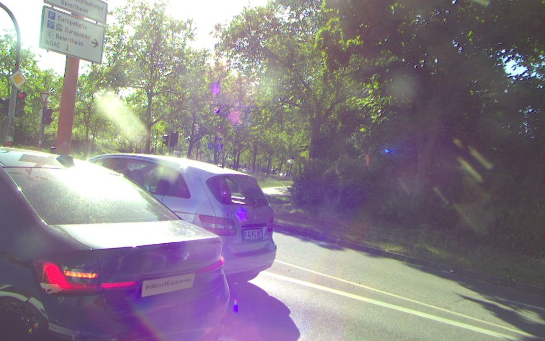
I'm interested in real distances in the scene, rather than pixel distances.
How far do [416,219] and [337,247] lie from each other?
365cm

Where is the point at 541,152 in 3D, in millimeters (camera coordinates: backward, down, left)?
(-15421, -549, -8558)

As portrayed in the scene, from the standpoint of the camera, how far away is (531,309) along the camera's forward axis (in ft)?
25.6

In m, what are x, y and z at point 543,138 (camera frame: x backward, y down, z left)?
(-16.16, -1.02, -9.04)

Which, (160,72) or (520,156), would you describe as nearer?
(520,156)

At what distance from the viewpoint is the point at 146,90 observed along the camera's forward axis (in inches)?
1327

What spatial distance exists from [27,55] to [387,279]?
40.0 m

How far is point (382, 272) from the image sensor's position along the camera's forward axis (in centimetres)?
905

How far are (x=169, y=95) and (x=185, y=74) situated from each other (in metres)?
5.91

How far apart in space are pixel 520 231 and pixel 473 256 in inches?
57.0

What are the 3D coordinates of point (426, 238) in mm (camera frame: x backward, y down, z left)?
(-13137, 1838, -4285)

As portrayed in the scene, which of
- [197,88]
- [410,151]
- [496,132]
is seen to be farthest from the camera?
[197,88]

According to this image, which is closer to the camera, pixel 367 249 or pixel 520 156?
pixel 367 249

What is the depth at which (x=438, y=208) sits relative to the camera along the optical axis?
14231mm

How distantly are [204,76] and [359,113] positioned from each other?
76.5 feet

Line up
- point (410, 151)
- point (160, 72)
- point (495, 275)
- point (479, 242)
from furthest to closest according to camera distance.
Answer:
1. point (160, 72)
2. point (410, 151)
3. point (479, 242)
4. point (495, 275)

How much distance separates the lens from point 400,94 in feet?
41.0

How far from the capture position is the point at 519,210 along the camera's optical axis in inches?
514

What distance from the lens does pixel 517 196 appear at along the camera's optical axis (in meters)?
13.5

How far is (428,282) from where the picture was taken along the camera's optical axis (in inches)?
348

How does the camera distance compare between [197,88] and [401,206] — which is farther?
[197,88]

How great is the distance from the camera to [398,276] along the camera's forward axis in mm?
9039

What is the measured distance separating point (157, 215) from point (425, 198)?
41.5 feet
